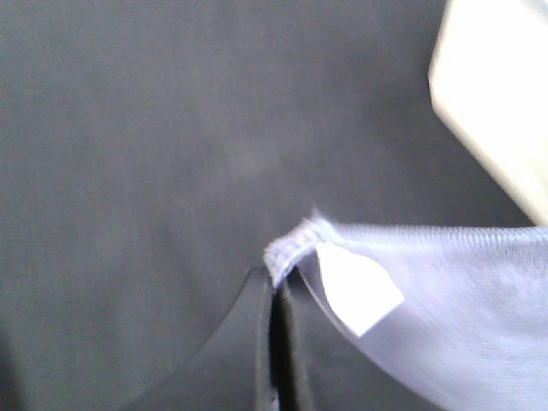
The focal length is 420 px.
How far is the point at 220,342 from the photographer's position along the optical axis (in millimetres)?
79

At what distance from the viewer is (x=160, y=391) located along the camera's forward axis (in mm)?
64

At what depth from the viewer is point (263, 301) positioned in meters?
0.095

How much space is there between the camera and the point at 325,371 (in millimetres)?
70

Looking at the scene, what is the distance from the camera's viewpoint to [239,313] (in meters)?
0.090

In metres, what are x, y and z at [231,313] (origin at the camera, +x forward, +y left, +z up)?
(0.090, 0.009, -0.027)

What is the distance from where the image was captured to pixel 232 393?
6.3cm

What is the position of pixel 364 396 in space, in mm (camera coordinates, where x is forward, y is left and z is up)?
(62, -13, -30)

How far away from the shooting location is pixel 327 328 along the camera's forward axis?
0.085m

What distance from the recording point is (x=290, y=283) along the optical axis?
0.341 ft

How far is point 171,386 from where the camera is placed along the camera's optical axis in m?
0.065
